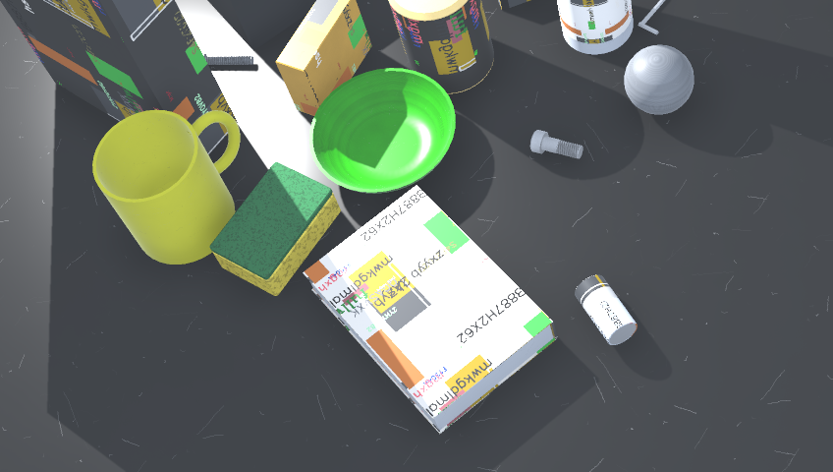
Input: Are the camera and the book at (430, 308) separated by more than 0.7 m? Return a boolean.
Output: true
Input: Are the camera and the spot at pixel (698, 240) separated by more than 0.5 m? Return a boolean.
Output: true
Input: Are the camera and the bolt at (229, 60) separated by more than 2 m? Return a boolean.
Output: false
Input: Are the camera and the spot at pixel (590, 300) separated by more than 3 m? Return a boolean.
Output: false
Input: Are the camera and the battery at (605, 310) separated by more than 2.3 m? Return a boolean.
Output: false
